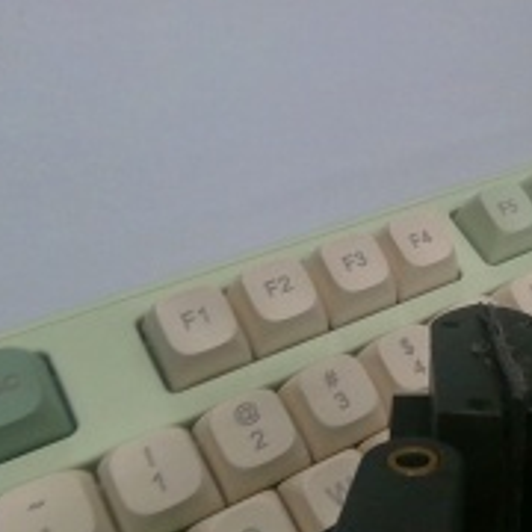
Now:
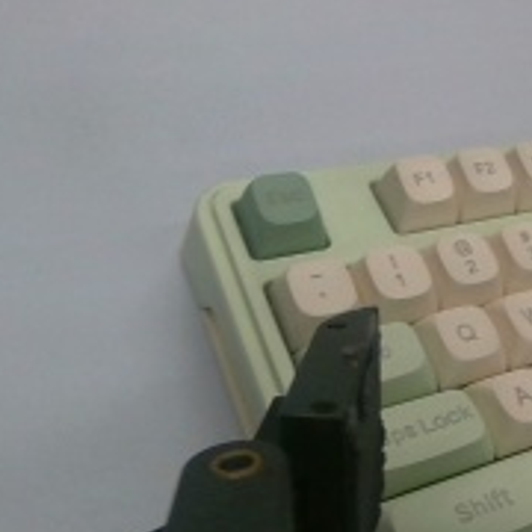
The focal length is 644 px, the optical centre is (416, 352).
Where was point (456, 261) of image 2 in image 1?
[237, 436]
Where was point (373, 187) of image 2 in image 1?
[140, 326]
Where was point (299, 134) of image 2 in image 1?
[85, 217]
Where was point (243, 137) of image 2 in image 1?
[9, 233]
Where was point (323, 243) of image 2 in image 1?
[67, 429]
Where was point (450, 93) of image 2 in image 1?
[279, 131]
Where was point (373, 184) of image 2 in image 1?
[140, 322]
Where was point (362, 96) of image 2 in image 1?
[167, 151]
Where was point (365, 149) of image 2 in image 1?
[169, 226]
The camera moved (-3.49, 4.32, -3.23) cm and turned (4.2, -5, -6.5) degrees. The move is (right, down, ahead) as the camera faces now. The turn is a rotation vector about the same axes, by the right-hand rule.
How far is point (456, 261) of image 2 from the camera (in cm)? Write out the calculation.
In image 1: (237, 436)
Lens distortion: small
Corrected for the turn = (237, 436) rotated by (-4.2, 5, 6.5) degrees = (284, 465)
Shift in y = 465 − 261 = 204 px
Pixels from centre = 465 − 352 = 113 px
Depth = (focal length × move down − pixels from centre × move ahead) / shift = (644 × 4.32 − 113 × (-3.23)) / 204 = (2782.08 − (-364.99)) / 204 = 3147.07 / 204 = 15.4 cm
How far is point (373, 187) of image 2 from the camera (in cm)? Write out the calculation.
In image 1: (140, 326)
Lens distortion: small
Corrected for the turn = (140, 326) rotated by (-4.2, 5, 6.5) degrees = (207, 346)
Shift in x = 207 − 373 = -166 px
Pixels from centre = 207 − 416 = -209 px
Depth = (focal length × move right − pixels from centre × move ahead) / shift = (644 × (-3.49) − (-209) × (-3.23)) / (-166) = (-2247.56 − 675.07) / (-166) = -2922.63 / (-166) = 17.6 cm
